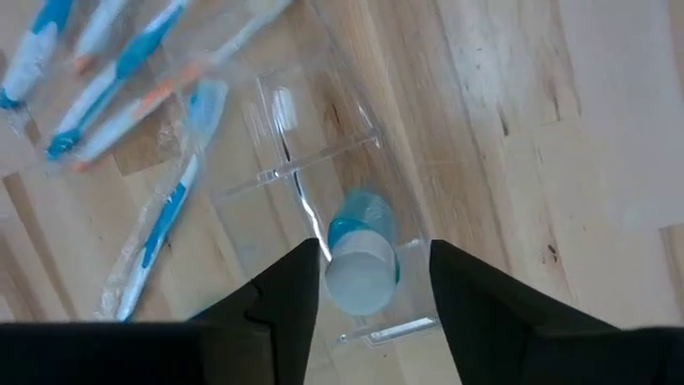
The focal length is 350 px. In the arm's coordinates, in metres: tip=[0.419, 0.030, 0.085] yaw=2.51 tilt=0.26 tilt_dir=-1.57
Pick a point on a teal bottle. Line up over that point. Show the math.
Teal bottle: pixel (361, 257)
Where the gripper would land: (375, 252)
Error right in the picture ≈ -0.003 m
Error up in the picture ≈ 0.001 m
Picture right, in the arm's axes = (cos(yaw), sin(yaw)) = (cos(2.51), sin(2.51)) = (-0.807, 0.590)
Picture up, in the arm's axes = (-sin(yaw), cos(yaw)) = (-0.590, -0.807)
Move = error right × picture right + error up × picture up = -0.003 × (-0.807, 0.590) + 0.001 × (-0.590, -0.807) = (0.002, -0.003) m
New position = tip + move = (0.419, 0.030) + (0.002, -0.003) = (0.421, 0.027) m
Length of the move = √(0.002² + (-0.003)²) = 0.004 m
Already lined up (within 0.02 m)? 0.004 < 0.02, so yes
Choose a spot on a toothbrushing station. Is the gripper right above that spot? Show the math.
Toothbrushing station: pixel (320, 203)
Where the gripper would land: (375, 252)
Error right in the picture ≈ -0.038 m
Error up in the picture ≈ -0.002 m
Picture right, in the arm's axes = (cos(yaw), sin(yaw)) = (cos(2.51), sin(2.51)) = (-0.807, 0.590)
Picture up, in the arm's axes = (-sin(yaw), cos(yaw)) = (-0.590, -0.807)
Move = error right × picture right + error up × picture up = -0.038 × (-0.807, 0.590) + (-0.002) × (-0.590, -0.807) = (0.032, -0.021) m
New position = tip + move = (0.419, 0.030) + (0.032, -0.021) = (0.451, 0.009) m
Length of the move = √(0.032² + (-0.021)²) = 0.038 m
Lined up (within 0.02 m)? 0.038 ≥ 0.02, so no
